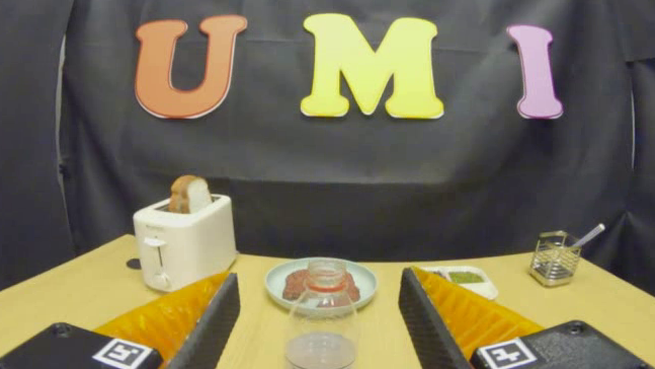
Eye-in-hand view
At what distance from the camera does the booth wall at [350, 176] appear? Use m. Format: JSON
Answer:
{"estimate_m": 0.742}
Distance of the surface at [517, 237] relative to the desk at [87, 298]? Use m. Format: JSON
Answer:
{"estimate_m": 0.982}
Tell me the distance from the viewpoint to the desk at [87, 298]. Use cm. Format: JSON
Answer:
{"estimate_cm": 43.8}
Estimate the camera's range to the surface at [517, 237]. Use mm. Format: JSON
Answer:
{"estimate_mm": 774}
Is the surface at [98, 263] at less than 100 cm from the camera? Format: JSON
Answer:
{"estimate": true}
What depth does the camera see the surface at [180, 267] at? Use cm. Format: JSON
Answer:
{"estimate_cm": 49.0}
